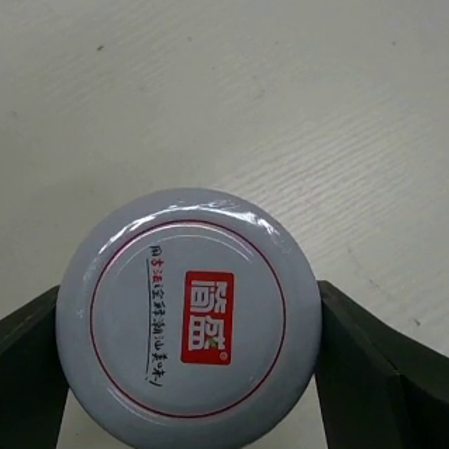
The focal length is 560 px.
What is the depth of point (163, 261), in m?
0.124
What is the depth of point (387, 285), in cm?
21.9
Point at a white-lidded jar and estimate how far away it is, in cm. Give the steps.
Pixel: (187, 314)
Endpoints: (57, 323), (320, 323)
Apparent size = 320 - 57 = 263 px
True size: about 5.9 cm
Depth = focal length * true size / apparent size = 560 * 5.9 / 263 = 12.6 cm
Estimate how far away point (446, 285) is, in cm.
21.8
